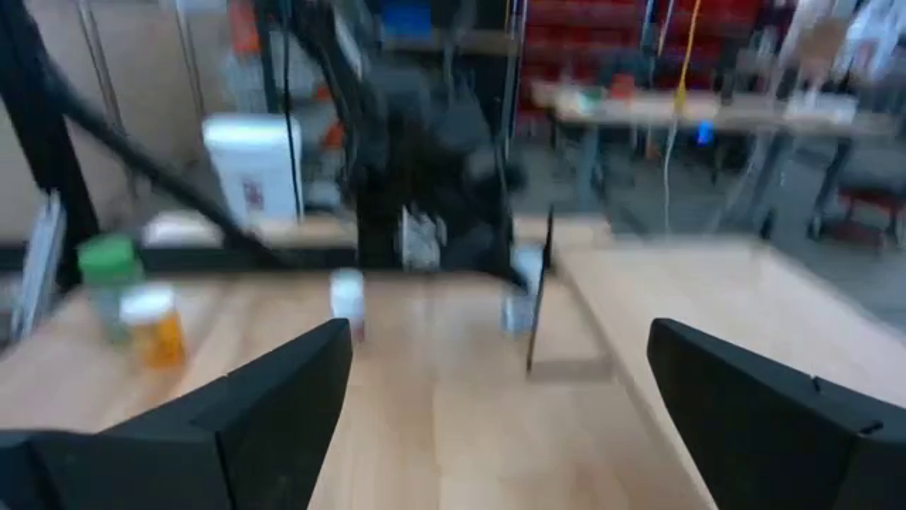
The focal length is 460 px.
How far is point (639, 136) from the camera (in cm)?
361.0
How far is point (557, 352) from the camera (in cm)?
48.9
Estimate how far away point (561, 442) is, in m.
0.38
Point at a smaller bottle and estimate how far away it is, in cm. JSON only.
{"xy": [149, 313], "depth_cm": 41.0}
